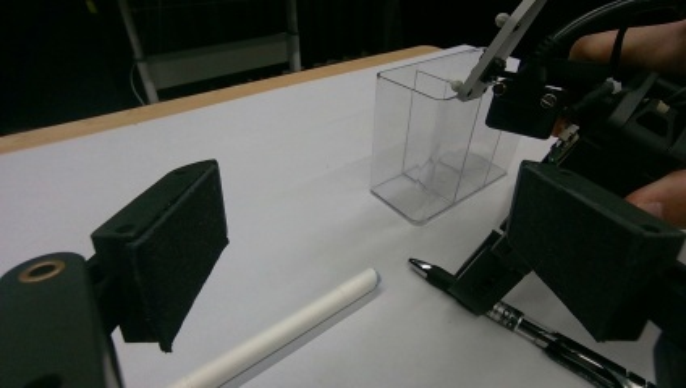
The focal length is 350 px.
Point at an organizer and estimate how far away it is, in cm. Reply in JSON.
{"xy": [442, 156], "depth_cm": 23.8}
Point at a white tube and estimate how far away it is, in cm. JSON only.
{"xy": [225, 367], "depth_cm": 17.5}
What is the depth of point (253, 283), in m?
0.23
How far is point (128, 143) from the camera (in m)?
0.37
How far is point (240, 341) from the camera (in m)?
0.19
